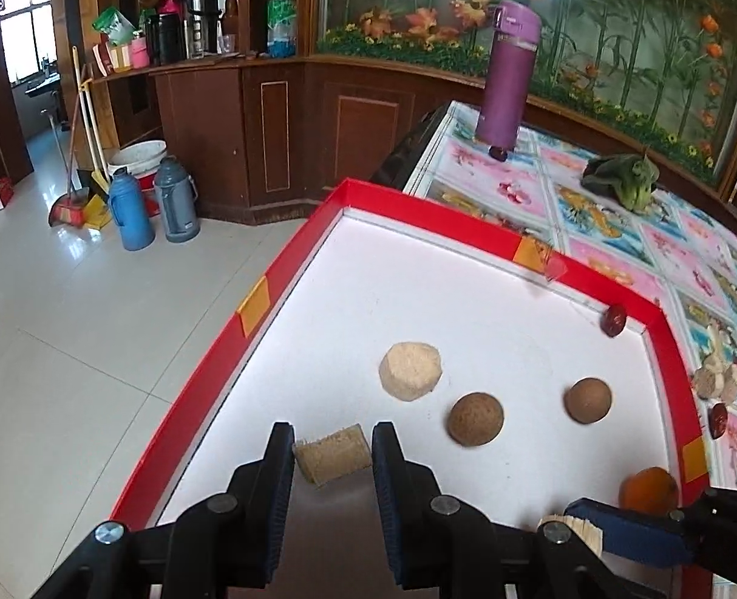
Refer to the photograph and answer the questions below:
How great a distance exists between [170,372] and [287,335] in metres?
1.006

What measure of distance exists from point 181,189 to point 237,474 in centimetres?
149.9

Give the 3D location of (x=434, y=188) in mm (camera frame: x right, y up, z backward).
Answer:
(60, 100, -322)

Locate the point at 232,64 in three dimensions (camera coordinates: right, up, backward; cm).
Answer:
(-44.7, 84.9, -107.1)

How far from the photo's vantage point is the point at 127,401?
2.935 ft

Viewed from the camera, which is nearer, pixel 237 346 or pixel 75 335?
pixel 237 346

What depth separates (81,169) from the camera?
1.513 metres

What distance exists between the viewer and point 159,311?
1.155m

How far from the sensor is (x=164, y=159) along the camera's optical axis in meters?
1.272

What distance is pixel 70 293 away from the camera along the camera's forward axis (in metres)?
1.169

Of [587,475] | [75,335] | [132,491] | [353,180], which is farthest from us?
[75,335]

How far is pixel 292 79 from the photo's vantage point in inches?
47.55

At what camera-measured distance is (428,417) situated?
15.5 centimetres

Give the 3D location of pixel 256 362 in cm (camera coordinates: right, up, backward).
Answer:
(-5.0, -2.8, -16.1)

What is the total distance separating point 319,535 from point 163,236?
1.675m

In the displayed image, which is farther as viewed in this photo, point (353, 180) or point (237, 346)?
point (353, 180)

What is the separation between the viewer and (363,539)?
114mm

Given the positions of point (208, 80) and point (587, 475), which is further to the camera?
point (208, 80)

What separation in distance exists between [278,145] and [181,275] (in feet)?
2.103

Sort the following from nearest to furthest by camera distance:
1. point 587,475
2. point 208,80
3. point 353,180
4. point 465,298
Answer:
point 587,475 → point 465,298 → point 353,180 → point 208,80

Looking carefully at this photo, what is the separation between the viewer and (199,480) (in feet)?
0.387

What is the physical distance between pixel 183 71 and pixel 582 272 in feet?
4.850

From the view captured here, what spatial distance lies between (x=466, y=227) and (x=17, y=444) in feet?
4.302
